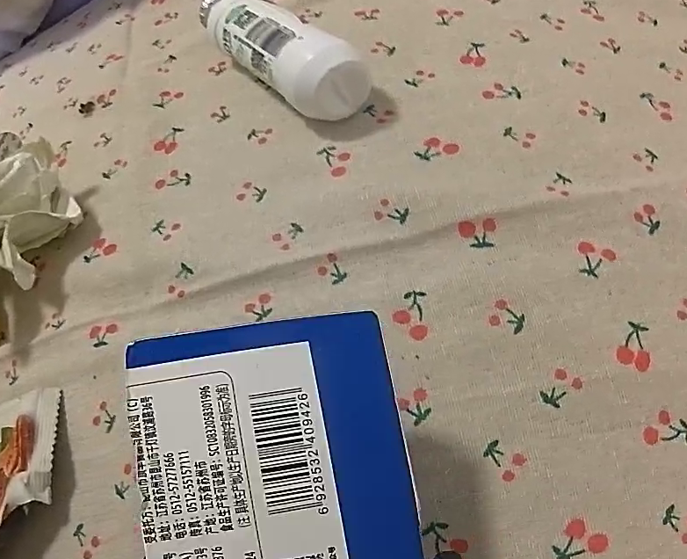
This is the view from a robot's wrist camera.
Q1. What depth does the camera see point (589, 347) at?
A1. 16.7 cm.

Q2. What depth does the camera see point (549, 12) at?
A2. 25.4 cm.

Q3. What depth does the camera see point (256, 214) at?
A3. 22.0 cm.

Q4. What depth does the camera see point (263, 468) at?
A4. 9.9 cm.

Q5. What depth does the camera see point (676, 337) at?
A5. 16.2 cm.

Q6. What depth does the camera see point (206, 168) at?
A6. 24.1 cm.

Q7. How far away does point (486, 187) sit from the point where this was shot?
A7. 20.5 cm.

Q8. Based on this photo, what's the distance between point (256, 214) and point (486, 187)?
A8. 9.1 cm.

